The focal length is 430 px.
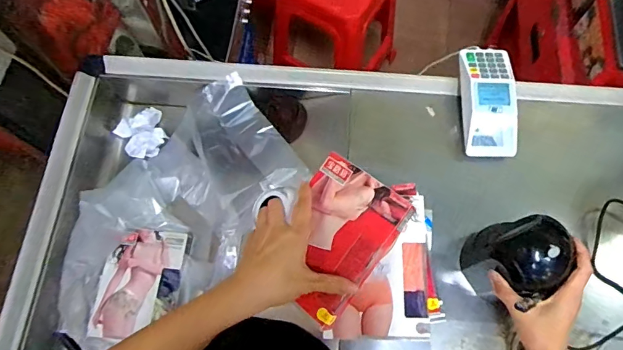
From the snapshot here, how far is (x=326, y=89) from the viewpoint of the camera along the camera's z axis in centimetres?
71.7

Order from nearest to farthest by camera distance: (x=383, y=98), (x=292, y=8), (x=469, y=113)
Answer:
(x=469, y=113), (x=383, y=98), (x=292, y=8)

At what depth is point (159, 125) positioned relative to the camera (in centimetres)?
77.2

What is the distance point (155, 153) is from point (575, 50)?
0.930 metres

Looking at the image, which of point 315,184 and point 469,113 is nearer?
point 315,184

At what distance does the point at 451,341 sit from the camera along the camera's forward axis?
22.49 inches

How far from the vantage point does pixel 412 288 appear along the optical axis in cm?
48.3

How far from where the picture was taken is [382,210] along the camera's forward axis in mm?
460

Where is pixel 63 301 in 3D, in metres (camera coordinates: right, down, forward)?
(-0.351, 0.179, 0.619)

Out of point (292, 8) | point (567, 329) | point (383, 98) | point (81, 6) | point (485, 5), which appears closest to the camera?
point (567, 329)

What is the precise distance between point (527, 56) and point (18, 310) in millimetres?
1207

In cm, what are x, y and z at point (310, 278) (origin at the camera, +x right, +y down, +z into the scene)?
(-0.1, 10.5, 43.1)

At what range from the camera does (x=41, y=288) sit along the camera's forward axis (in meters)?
0.602

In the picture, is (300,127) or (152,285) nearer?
(152,285)

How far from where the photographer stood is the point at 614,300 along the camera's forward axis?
603 mm

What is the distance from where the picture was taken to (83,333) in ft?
2.093

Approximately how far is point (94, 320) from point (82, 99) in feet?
1.104

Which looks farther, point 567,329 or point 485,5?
point 485,5

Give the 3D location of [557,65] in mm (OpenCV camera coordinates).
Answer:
(590, -263, 996)

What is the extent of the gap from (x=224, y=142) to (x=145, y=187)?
14.4 centimetres

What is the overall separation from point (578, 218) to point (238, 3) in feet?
2.803

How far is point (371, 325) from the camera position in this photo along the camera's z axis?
46.8 centimetres

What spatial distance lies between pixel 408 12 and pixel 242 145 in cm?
105.8
